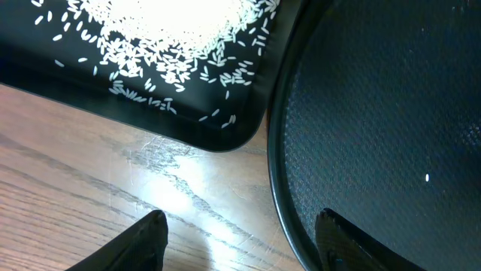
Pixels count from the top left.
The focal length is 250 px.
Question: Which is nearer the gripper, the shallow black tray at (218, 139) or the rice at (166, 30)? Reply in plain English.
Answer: Closest is the shallow black tray.

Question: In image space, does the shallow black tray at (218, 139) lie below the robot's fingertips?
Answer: No.

